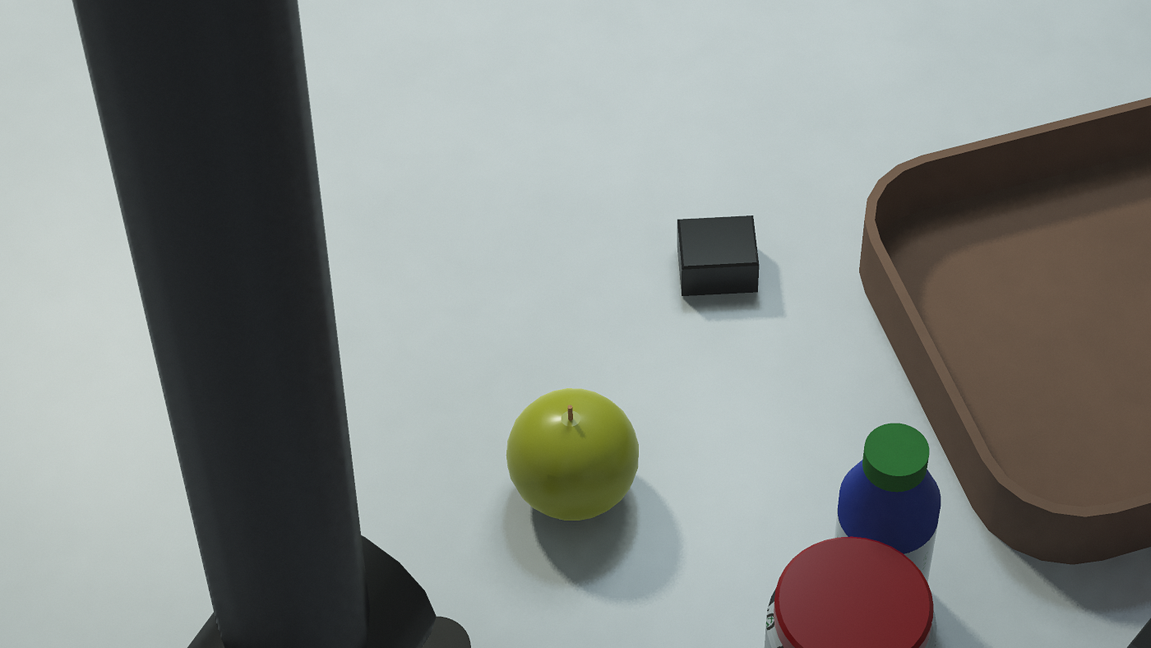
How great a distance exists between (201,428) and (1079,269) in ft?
2.133

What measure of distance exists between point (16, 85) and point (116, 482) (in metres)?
0.315

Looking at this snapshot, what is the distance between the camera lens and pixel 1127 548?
114.6 centimetres

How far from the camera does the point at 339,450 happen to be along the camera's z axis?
806 mm

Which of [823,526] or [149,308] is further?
[823,526]

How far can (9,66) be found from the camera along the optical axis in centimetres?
139.5

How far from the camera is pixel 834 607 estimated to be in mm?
1013

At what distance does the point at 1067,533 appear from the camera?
1.126m

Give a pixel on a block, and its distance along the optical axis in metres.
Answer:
(718, 256), 1.248 metres

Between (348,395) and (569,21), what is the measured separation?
12.28 inches

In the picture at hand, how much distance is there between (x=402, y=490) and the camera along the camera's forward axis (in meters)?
1.189

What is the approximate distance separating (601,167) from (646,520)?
0.822 feet

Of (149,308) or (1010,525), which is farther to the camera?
(1010,525)

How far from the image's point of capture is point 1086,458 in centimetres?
118.4

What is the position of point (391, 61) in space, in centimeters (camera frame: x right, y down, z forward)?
(-11.4, -16.3, 138.7)

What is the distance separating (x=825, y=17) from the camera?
1399 mm

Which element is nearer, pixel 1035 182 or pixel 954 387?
pixel 954 387

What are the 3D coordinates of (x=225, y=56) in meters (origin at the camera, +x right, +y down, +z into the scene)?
(-0.097, -0.074, 0.618)
